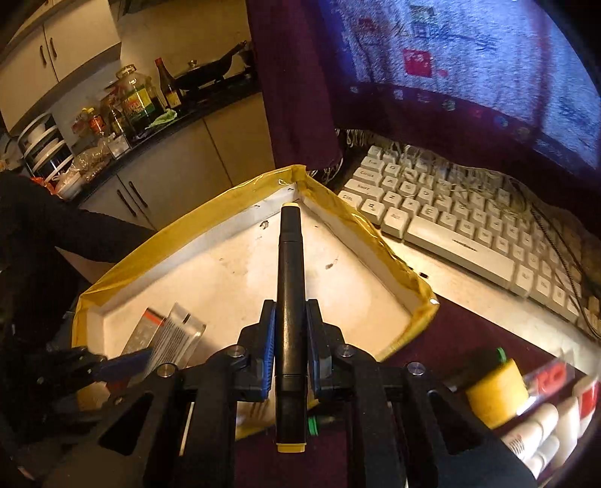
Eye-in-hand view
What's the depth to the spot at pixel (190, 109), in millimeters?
726 millimeters
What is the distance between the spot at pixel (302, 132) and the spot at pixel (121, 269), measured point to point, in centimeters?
24 centimeters
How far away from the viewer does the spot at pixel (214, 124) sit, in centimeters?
77 centimeters
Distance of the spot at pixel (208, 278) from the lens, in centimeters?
21 centimeters
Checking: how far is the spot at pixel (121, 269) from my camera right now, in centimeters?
20 centimeters
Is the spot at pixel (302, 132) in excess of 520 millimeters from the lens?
nope
